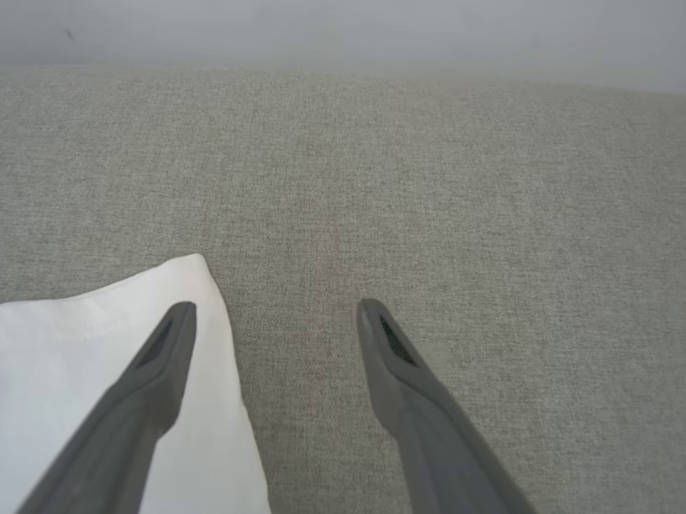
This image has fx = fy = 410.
Comparing the spot at column 674, row 87 and the spot at column 389, row 13, the more distant object is the spot at column 674, row 87.
Along the camera's viewing axis, the spot at column 610, row 227 is 20 centimeters out.
Weighing the spot at column 235, row 409 against the spot at column 190, row 128 for camera distance, the nearer is the spot at column 235, row 409.
Of the spot at column 63, row 386 and the spot at column 627, row 392, the camera is closer to the spot at column 63, row 386.
Taking depth into account, the spot at column 190, row 128 and the spot at column 63, row 386 are 13 centimeters apart.
